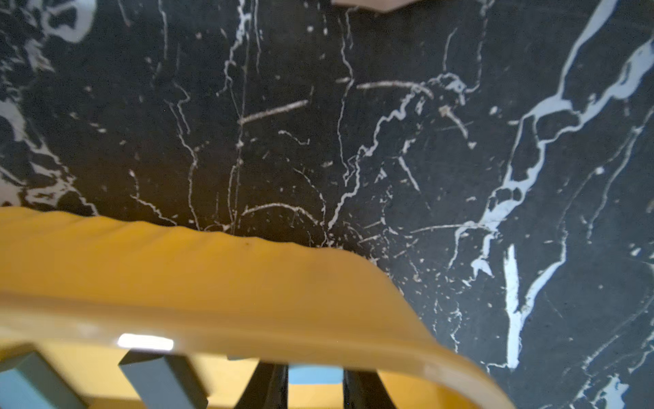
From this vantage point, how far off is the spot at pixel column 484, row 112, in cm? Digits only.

9.5

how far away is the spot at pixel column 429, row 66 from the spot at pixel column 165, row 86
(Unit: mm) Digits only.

101

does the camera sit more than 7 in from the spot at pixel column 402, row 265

No.

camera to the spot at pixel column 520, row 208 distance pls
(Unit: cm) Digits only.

10.8

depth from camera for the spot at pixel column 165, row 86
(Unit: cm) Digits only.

8.6

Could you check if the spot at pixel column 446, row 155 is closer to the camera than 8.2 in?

Yes.

